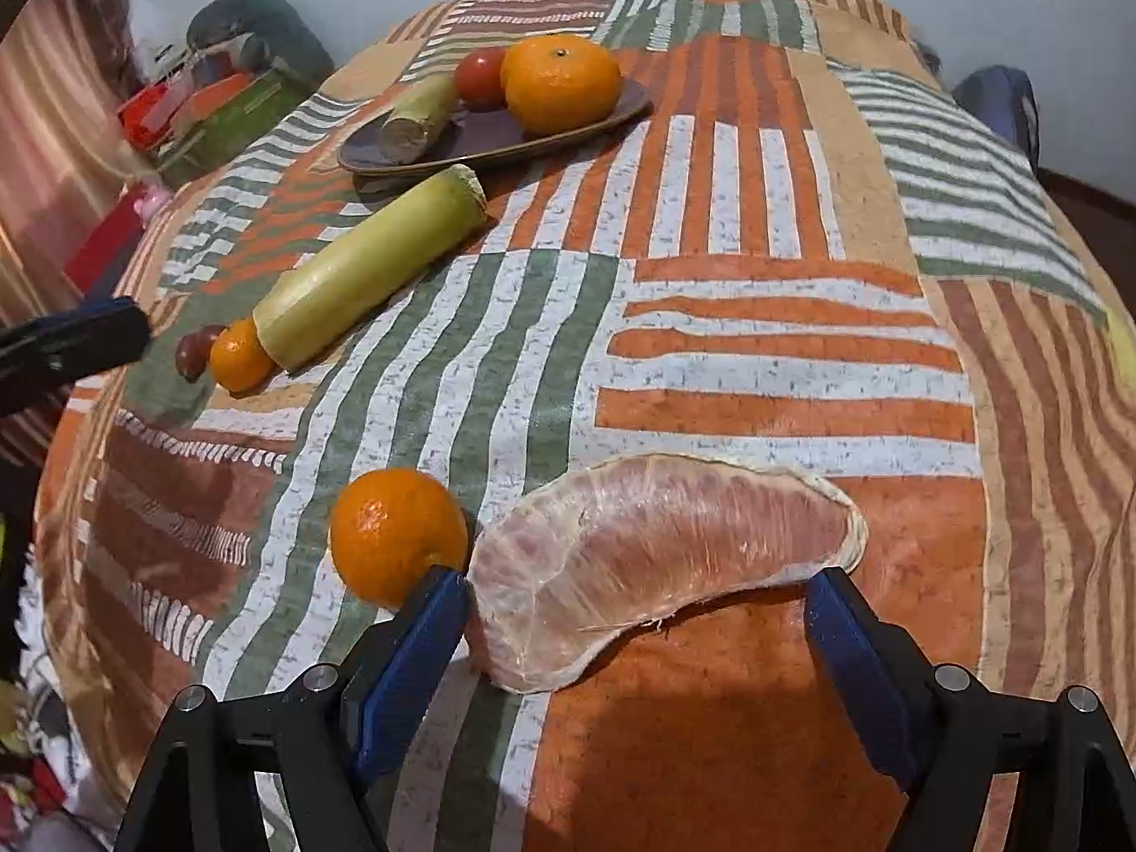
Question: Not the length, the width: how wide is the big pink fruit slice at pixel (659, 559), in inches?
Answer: Roughly 1.6 in.

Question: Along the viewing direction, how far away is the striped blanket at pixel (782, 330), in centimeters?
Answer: Roughly 15.9 cm.

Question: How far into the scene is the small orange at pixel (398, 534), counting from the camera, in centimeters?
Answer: Roughly 10.8 cm.

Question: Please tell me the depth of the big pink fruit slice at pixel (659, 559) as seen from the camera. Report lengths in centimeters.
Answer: Roughly 11.4 cm.

